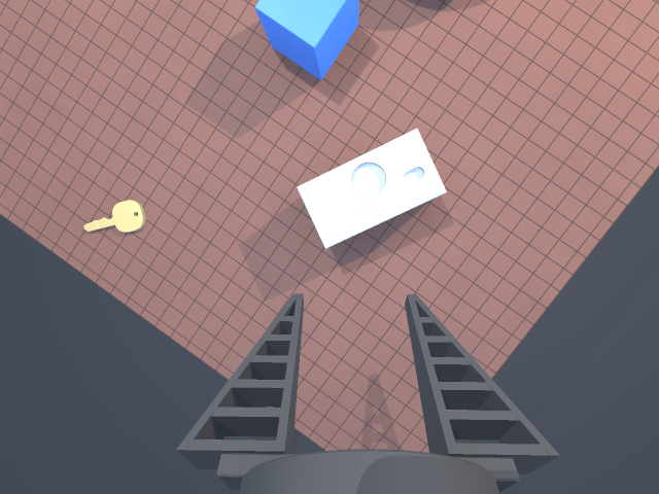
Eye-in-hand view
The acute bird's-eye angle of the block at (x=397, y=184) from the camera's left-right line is 25°.
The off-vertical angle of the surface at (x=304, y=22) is 90°.
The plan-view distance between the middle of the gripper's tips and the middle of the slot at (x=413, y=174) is 3 inches.
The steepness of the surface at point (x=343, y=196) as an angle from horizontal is 0°.
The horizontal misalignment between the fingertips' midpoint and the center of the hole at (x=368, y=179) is 3 inches.
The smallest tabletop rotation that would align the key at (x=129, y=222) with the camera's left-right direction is 13°.
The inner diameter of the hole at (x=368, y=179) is 1 inch.
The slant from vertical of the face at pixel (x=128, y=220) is 90°.
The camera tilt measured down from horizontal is 85°.
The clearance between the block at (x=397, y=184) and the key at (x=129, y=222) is 6 inches.
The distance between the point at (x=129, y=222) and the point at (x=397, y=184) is 9 inches.
